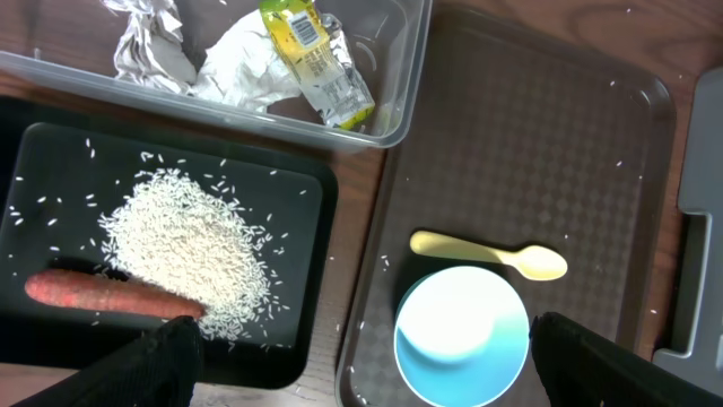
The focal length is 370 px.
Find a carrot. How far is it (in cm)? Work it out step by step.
Position in the image: (63, 288)
Endpoints: (112, 311), (117, 280)
Span in the image = √((117 − 112)² + (311 − 280)²) = 31 px
Real span ≈ 2.4 cm
Distance = focal length × real span ÷ span in the image = 370 × 2.4 ÷ 31 = 28.6 cm
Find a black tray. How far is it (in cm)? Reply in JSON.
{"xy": [51, 338], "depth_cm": 29.5}
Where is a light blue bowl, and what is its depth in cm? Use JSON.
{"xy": [463, 326], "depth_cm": 34.9}
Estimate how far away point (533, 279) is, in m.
0.370
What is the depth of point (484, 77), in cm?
37.0
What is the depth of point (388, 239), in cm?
34.6
